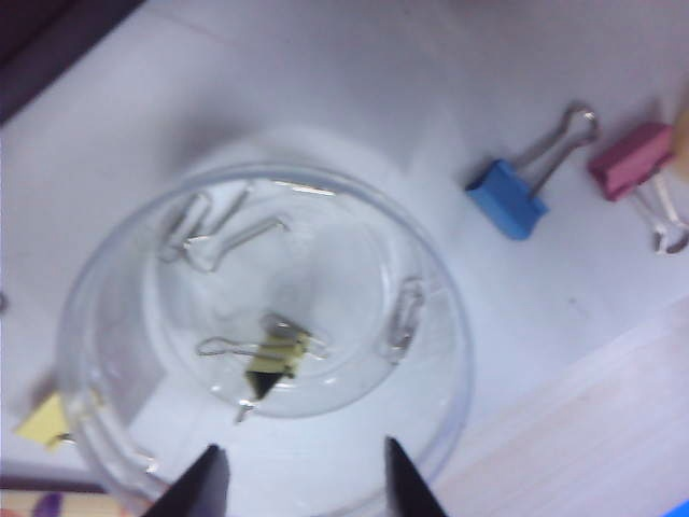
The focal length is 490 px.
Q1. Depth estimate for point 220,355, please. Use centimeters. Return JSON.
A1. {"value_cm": 18.1}

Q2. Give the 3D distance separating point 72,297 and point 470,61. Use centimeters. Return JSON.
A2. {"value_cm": 15.9}

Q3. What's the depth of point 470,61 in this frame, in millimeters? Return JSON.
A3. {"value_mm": 164}

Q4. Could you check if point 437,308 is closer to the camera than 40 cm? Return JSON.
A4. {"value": true}

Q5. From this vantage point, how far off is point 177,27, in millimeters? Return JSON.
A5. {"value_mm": 156}

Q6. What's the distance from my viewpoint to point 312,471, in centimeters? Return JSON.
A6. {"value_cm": 19.5}

